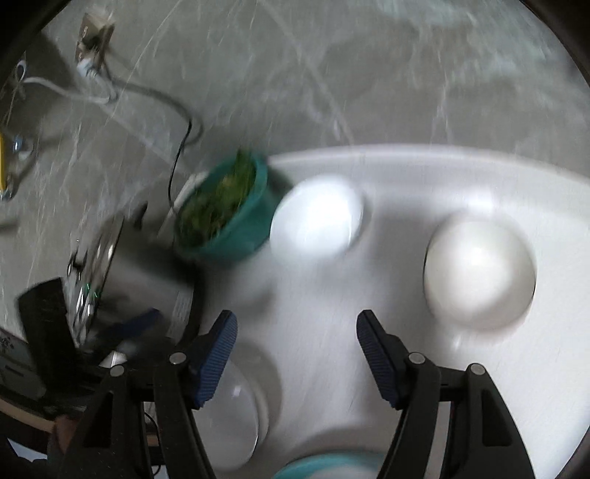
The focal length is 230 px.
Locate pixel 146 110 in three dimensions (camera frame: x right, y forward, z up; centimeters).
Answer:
(-28.6, 29.2, 27.4)

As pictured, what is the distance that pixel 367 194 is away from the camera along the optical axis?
0.959 ft

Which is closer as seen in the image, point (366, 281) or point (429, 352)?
point (429, 352)

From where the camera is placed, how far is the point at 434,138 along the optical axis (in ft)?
0.62

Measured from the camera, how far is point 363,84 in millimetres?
170

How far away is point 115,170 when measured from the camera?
1.164 ft

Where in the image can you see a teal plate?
(324, 468)

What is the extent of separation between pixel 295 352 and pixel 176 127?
0.43 meters

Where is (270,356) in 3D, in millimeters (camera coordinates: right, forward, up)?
(-32, 262, -131)

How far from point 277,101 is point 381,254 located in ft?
0.74

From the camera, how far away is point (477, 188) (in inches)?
7.92

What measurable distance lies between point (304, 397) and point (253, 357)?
0.09m

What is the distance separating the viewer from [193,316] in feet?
1.08

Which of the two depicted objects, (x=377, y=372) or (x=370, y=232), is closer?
(x=377, y=372)

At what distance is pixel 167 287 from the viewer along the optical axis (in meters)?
0.29

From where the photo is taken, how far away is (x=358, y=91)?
18.1 cm

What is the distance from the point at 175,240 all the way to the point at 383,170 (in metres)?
0.34

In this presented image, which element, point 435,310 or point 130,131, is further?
point 130,131
